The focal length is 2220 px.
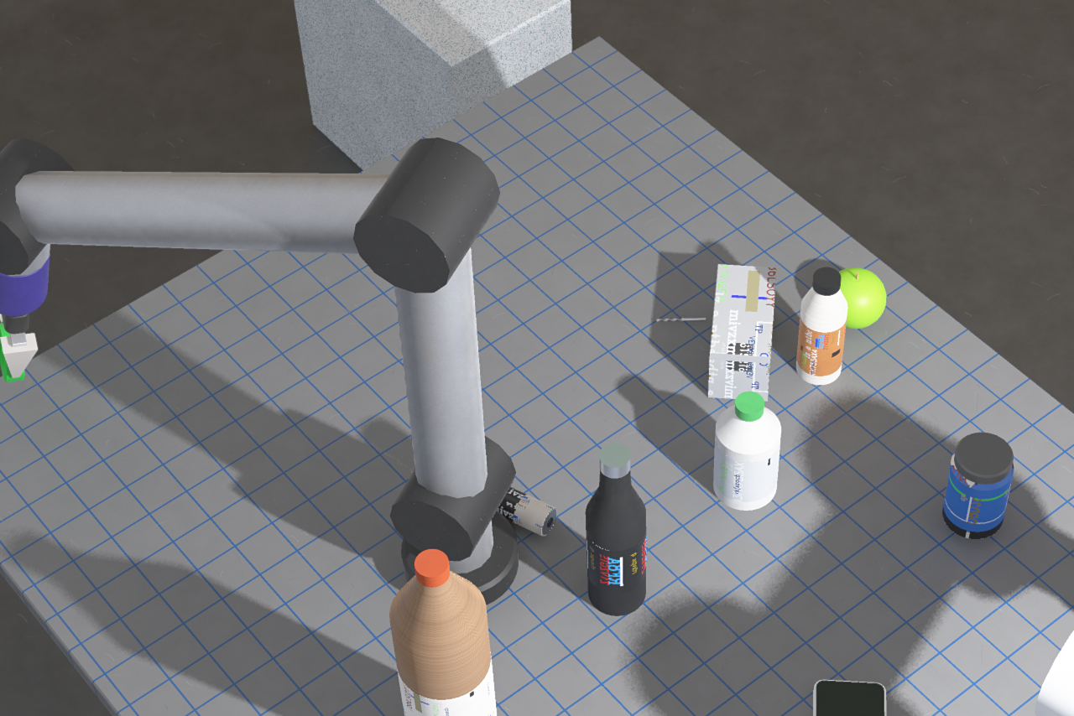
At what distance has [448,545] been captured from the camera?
7.213 feet

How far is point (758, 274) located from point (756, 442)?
0.856 ft

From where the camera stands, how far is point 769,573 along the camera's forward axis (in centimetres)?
229.6

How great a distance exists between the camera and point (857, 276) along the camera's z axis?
2.463 meters

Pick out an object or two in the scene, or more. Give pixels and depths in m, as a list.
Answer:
- battery (528,511): 2.319 m
- jar (978,485): 2.242 m

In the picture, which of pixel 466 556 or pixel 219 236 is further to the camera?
pixel 466 556

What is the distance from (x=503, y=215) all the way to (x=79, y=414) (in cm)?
55.2

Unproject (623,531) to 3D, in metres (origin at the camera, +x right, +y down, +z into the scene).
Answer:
(0.085, 0.169, 2.160)

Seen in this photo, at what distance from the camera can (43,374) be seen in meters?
2.506

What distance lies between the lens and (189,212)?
6.603ft

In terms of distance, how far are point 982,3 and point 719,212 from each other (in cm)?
164.8

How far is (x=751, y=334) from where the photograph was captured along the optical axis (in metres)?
2.403

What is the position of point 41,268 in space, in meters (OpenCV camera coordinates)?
(-0.500, -0.090, 2.235)

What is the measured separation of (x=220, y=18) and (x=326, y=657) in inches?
84.33

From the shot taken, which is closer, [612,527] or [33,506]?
[612,527]

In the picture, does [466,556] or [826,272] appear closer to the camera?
[466,556]

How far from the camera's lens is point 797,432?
2.413m

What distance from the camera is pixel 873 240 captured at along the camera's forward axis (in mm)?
3714
